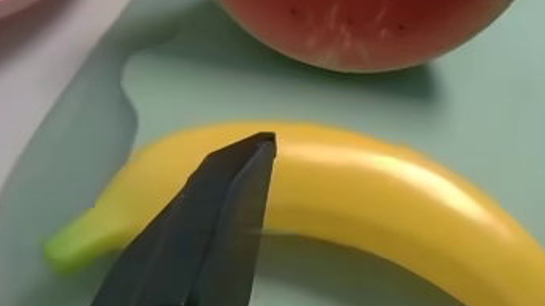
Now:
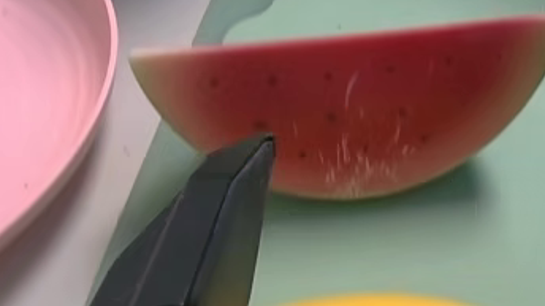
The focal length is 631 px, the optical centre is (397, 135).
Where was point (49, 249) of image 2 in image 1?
[26, 45]
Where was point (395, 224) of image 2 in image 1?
[350, 108]
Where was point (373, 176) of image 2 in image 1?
[348, 51]
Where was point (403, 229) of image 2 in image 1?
[356, 113]
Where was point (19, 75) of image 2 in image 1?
out of view
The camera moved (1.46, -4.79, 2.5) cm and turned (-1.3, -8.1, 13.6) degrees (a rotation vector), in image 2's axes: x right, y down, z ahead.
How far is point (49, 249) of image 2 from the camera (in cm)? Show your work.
Match in image 1: (26, 45)
Lens distortion: small
Without the rotation = (26, 45) rotated by (1.3, 8.1, -13.6) degrees = (125, 111)
Parallax in y = 111 − 249 = -138 px
Pixels from centre = 111 − 135 = -24 px
Depth = (focal length × move down − pixels from centre × move ahead) ÷ parallax = (631 × (-4.79) − (-24) × 2.5) ÷ (-138) = (-3022.49 − (-60)) ÷ (-138) = -2962.49 ÷ (-138) = 21.5 cm
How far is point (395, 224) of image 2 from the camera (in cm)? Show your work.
Match in image 1: (350, 108)
Lens distortion: small
Without the rotation = (350, 108) rotated by (1.3, 8.1, -13.6) degrees = (432, 95)
Parallax in y = 95 − 224 = -129 px
Pixels from centre = 95 − 135 = -40 px
Depth = (focal length × move down − pixels from centre × move ahead) ÷ parallax = (631 × (-4.79) − (-40) × 2.5) ÷ (-129) = (-3022.49 − (-100)) ÷ (-129) = -2922.49 ÷ (-129) = 22.7 cm
